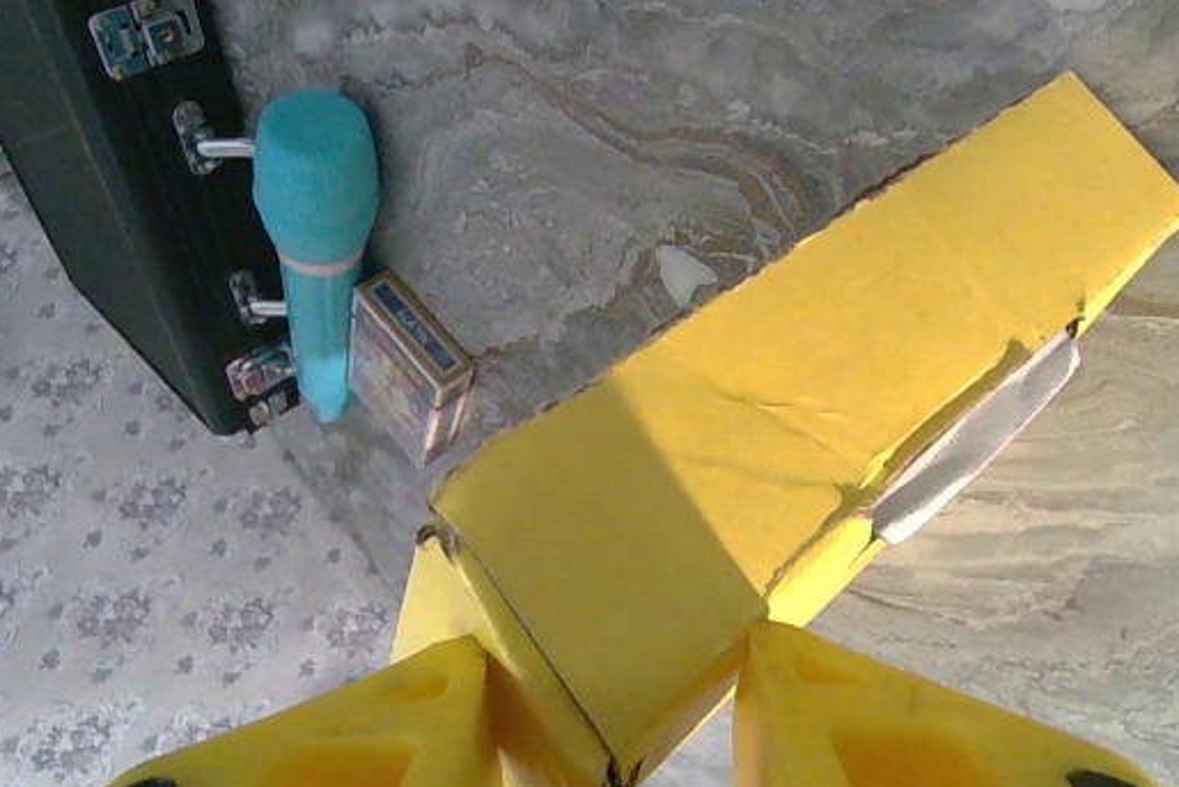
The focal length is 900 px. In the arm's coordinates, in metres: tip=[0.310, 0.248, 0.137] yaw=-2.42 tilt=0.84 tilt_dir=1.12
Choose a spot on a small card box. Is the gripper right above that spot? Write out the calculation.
Small card box: at (407, 363)
Spot straight below the gripper: (623, 679)
Gap right in the image ≈ -0.226 m
Gap up in the image ≈ -0.170 m (as if seen from straight overhead; perspective puts the point's pixel above the landing spot)
Image right, in the arm's axes = (cos(yaw), sin(yaw)) = (cos(-2.42), sin(-2.42)) = (-0.751, -0.661)
Image up, in the arm's axes = (-sin(yaw), cos(yaw)) = (0.661, -0.751)
Move = gap right × image right + gap up × image up = -0.226 × (-0.751, -0.661) + (-0.170) × (0.661, -0.751) = (0.057, 0.277) m
Goal = tip + move = (0.310, 0.248) + (0.057, 0.277) = (0.367, 0.525) m
Length of the move = √(0.057² + 0.277²) = 0.283 m
Lined up (within 0.02 m)? 0.283 ≥ 0.02, so no
